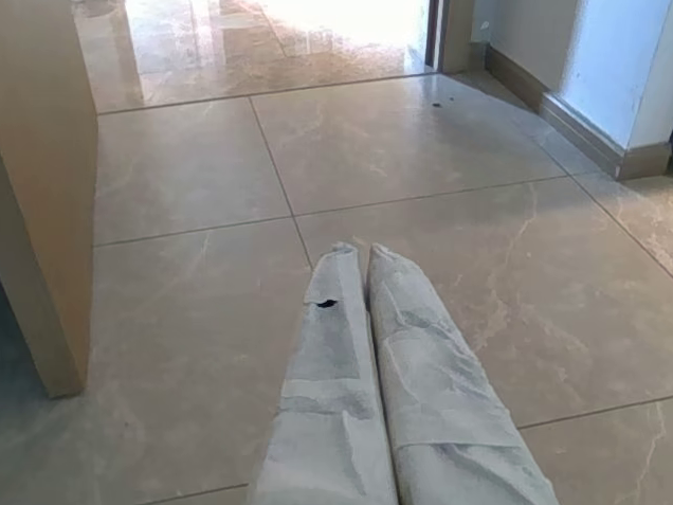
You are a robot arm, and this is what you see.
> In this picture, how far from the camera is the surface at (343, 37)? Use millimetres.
Approximately 2242 millimetres
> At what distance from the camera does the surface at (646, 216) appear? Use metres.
Approximately 1.400 metres
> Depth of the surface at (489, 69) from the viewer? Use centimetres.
Approximately 199.4 centimetres
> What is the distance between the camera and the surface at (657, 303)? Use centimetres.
Approximately 118.6 centimetres
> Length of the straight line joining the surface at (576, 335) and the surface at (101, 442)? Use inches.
Approximately 29.5 inches
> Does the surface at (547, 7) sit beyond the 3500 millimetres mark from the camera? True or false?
False
